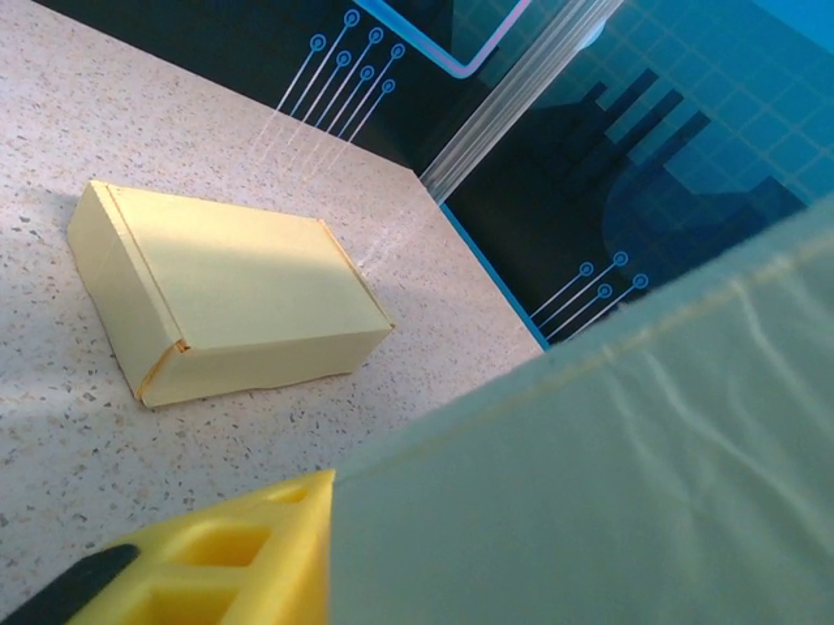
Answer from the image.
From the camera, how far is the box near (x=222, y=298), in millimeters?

I'd estimate 241 millimeters.

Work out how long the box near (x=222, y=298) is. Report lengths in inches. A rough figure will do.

close to 6 inches

